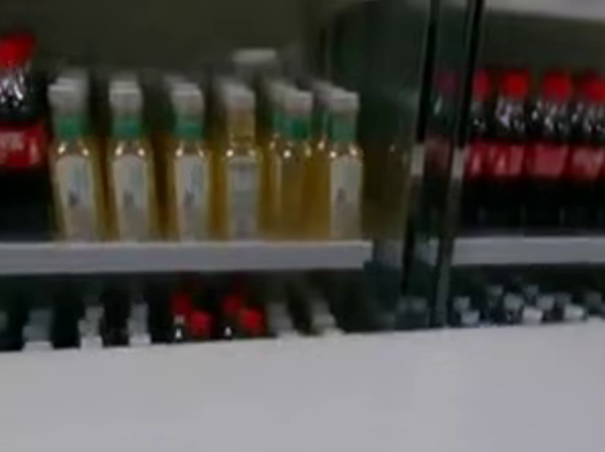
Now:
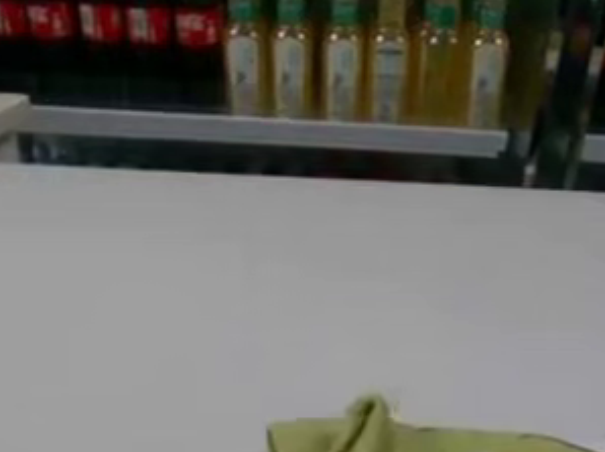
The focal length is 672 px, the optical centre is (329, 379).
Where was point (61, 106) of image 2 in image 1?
out of view
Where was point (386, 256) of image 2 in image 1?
out of view
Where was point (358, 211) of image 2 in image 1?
[317, 385]
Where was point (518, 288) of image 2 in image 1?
out of view
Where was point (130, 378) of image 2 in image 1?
out of view
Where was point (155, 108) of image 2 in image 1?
out of view
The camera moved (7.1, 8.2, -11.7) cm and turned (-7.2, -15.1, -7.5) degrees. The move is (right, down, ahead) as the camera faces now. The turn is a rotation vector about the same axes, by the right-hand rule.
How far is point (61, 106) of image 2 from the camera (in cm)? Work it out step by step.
Match in image 1: out of view, so can't triangulate
Depth ≈ 98.9 cm
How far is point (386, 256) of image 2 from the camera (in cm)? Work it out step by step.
Match in image 1: out of view, so can't triangulate
Depth ≈ 41.8 cm
